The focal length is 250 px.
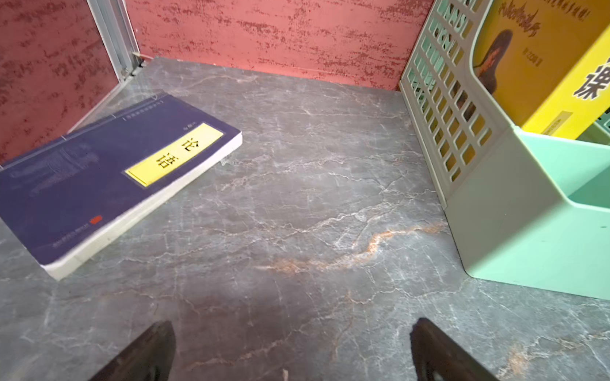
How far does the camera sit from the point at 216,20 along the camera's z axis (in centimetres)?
36.1

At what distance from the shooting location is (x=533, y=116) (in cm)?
18.1

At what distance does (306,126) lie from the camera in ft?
1.007

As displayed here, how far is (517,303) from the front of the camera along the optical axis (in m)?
0.199

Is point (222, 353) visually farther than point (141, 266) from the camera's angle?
No

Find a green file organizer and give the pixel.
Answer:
(534, 217)

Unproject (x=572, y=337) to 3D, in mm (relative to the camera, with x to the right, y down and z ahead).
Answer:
(193, 100, 189)

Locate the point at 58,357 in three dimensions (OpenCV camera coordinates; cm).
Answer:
(-14.0, 8.9, 13.1)

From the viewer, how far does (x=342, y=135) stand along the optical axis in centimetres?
30.6

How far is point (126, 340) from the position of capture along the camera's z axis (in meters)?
0.141

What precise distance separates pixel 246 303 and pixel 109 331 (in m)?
0.083

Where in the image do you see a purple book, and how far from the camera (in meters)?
[94,187], 0.191 meters

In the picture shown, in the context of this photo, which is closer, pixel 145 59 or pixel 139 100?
pixel 139 100

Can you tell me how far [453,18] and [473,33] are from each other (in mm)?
60

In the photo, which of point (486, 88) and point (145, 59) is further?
point (145, 59)

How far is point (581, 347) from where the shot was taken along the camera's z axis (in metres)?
0.185

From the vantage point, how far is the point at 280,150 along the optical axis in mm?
272

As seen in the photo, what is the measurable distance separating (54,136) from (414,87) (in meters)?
0.477

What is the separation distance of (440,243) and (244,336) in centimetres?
17.8
